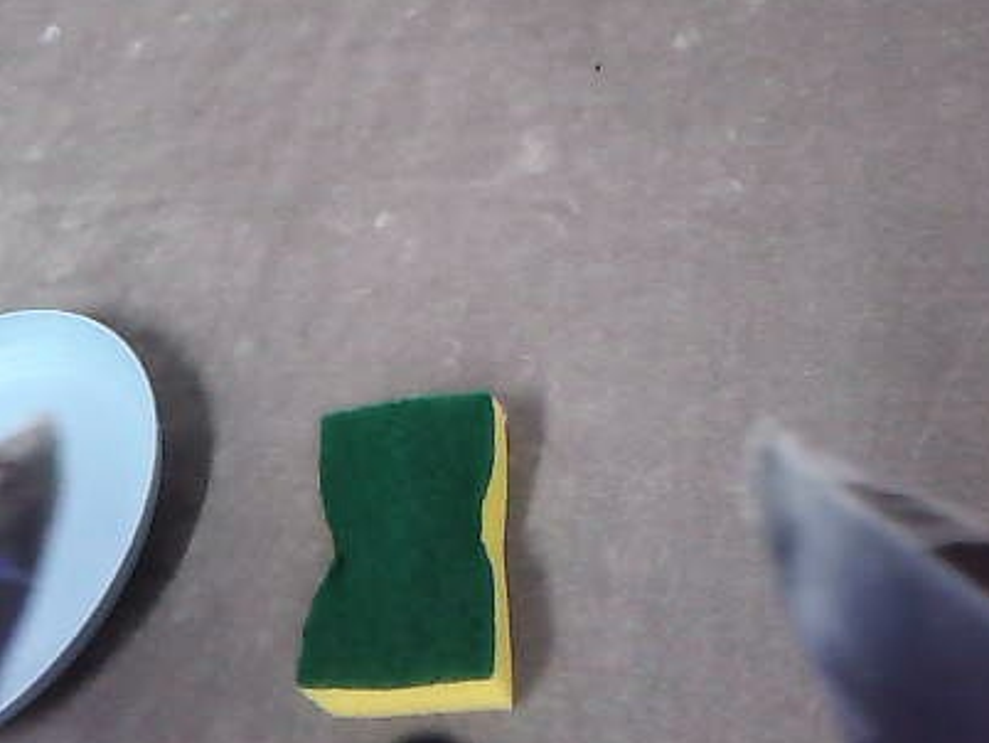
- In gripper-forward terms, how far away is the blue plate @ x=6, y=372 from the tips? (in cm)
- 35.3 cm
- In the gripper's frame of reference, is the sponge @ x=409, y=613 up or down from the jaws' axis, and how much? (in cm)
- down 16.8 cm
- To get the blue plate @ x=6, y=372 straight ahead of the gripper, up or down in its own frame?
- down
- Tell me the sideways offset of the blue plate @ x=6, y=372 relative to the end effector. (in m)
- left 0.190 m
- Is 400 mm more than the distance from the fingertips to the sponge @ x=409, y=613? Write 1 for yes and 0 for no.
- 1
